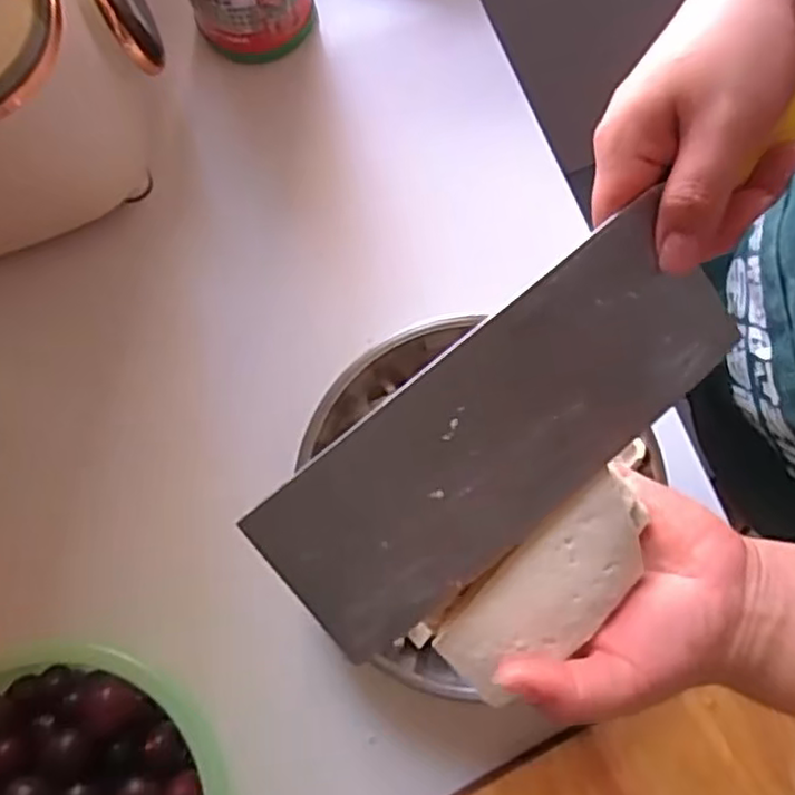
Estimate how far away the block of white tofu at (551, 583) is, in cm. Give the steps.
Edge pixels: (460, 676), (645, 509)
Actual span ≈ 10.0 cm
Span in the image = sqrt((645 - 460)^2 + (676 - 509)^2) = 249 px
Focal length ≈ 750 px
Distance = focal length * actual span / span in the image = 750 * 10.0 / 249 = 30.1 cm
